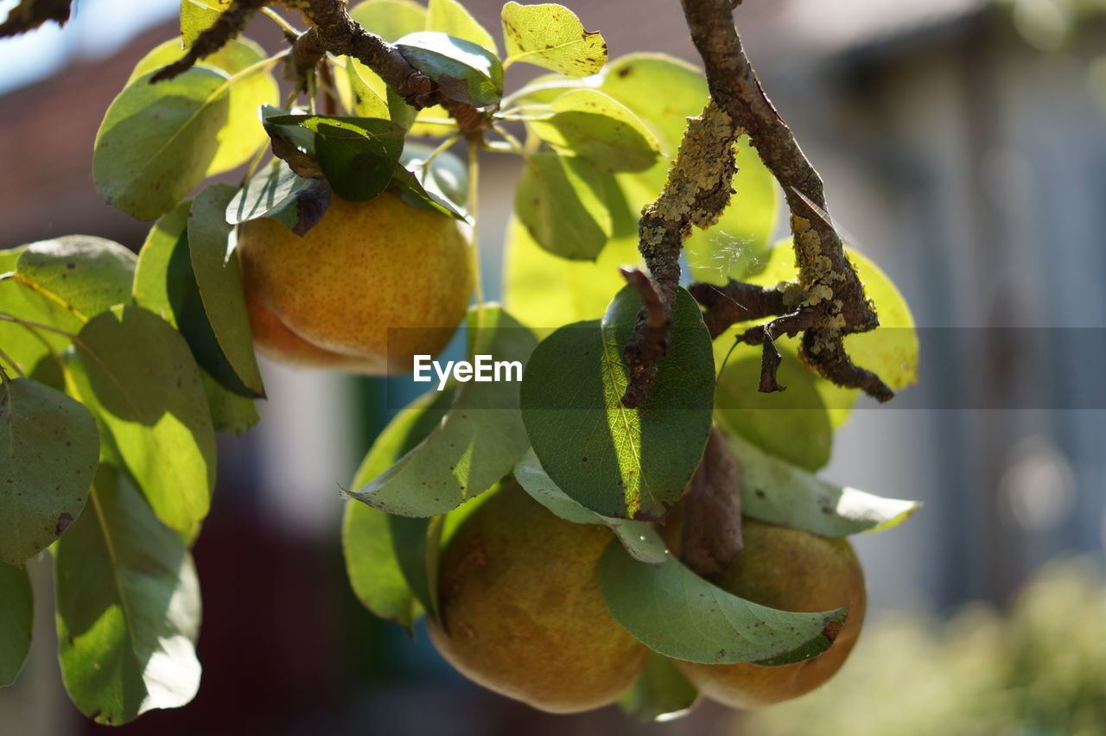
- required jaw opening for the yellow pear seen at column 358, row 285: 65 mm
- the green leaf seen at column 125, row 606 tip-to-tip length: 74 mm
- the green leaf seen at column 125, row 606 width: 41 mm
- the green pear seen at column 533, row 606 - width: 67 mm
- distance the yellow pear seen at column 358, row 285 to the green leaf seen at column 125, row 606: 118 mm
